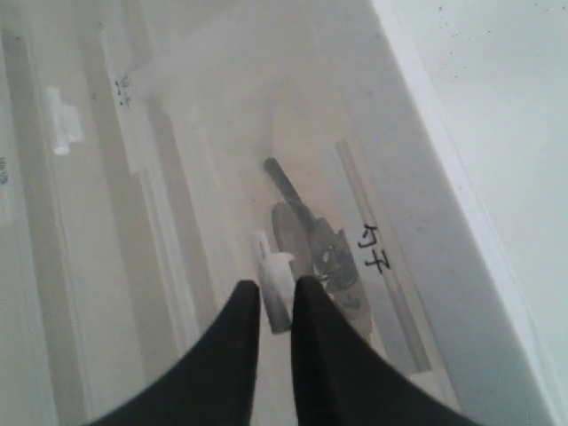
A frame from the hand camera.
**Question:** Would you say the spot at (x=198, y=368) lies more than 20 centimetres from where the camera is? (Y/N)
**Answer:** N

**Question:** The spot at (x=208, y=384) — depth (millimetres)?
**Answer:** 69 millimetres

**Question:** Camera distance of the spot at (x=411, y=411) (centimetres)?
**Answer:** 6.2 centimetres

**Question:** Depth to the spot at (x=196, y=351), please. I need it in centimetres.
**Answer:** 8.1 centimetres

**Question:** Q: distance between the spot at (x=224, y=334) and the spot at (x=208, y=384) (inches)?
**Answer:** 0.7 inches

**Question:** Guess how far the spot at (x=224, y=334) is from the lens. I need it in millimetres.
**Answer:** 87 millimetres

